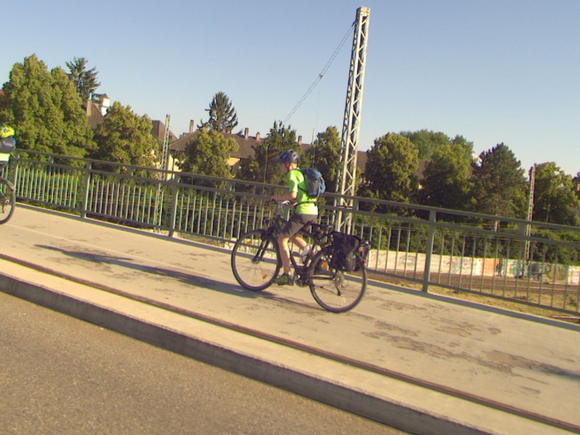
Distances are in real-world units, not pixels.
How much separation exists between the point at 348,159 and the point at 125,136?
2336 inches

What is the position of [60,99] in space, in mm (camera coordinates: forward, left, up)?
(68664, 27818, 13737)

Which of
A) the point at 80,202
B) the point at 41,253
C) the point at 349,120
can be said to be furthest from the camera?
the point at 349,120

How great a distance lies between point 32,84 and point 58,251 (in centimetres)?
6760

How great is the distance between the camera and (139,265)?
772 centimetres

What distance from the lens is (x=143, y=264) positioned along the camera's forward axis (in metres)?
7.81

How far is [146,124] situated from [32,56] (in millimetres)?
15995

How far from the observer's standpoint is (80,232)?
10009mm

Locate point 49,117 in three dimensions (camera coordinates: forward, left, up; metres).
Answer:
(67.13, 28.46, 11.36)

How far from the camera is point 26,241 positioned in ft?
27.1

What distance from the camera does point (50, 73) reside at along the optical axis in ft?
228

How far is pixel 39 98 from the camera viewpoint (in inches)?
2655

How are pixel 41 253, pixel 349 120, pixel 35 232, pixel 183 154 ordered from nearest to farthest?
pixel 41 253 → pixel 35 232 → pixel 349 120 → pixel 183 154

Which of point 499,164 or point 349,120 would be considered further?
point 499,164

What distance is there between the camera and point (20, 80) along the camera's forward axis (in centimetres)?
6742

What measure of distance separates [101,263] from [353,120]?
1442 centimetres

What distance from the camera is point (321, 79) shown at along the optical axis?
23.5m

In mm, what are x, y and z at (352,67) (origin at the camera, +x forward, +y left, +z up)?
(20488, -2200, 5098)

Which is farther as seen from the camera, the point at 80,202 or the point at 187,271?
the point at 80,202

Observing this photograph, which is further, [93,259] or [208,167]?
[208,167]

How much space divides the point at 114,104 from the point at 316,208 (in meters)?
73.4

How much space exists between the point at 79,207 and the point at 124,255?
4.38 meters

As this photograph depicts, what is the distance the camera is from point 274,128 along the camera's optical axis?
67.8 metres
